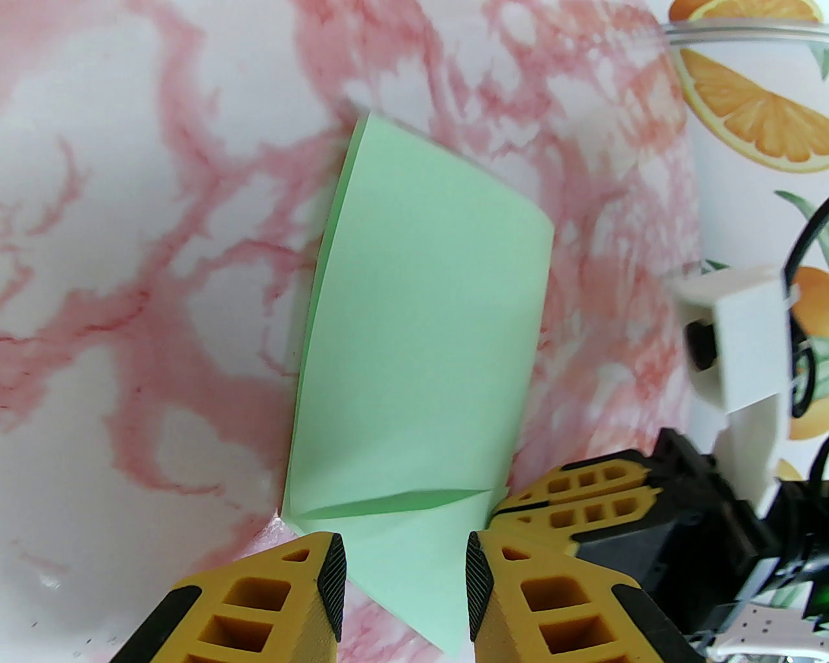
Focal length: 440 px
1. Does the green paper at (430, 281) lie left or right of the jaws?
right
2. camera image wise should i go up or down to be aiming at the green paper at (430, 281)
up
3. What is the depth value of the green paper at (430, 281) (inches)? Digits only.
4.9
